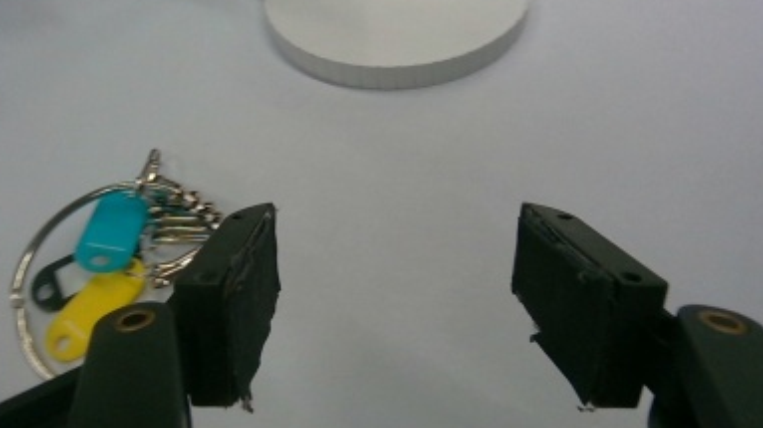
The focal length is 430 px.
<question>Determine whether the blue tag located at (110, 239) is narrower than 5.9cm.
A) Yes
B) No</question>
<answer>A)</answer>
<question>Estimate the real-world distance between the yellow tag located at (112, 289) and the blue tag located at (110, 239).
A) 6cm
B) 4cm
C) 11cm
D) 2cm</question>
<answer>D)</answer>
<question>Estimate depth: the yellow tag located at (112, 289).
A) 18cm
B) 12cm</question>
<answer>A)</answer>
